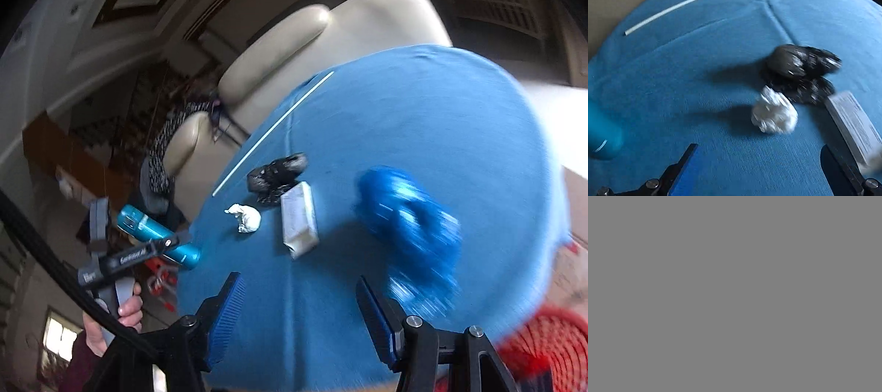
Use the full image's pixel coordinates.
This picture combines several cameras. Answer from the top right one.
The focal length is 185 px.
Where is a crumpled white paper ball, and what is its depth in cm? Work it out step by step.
Position in the image: (774, 115)
Edges: (754, 103), (796, 126)
Size in pixels = √((796 - 754)² + (126 - 103)²) = 48 px
Actual size ≈ 5.7 cm
Distance = focal length · actual size / size in pixels = 185 · 5.7 / 48 = 22.0 cm
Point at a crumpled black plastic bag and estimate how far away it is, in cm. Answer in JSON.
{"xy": [803, 72], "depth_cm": 24.3}
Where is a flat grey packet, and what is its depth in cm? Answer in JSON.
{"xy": [855, 127], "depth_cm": 22.4}
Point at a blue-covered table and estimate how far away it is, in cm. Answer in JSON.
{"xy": [731, 192], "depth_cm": 19.0}
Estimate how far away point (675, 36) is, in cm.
31.5
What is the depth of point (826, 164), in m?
0.103
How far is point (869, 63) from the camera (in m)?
0.318
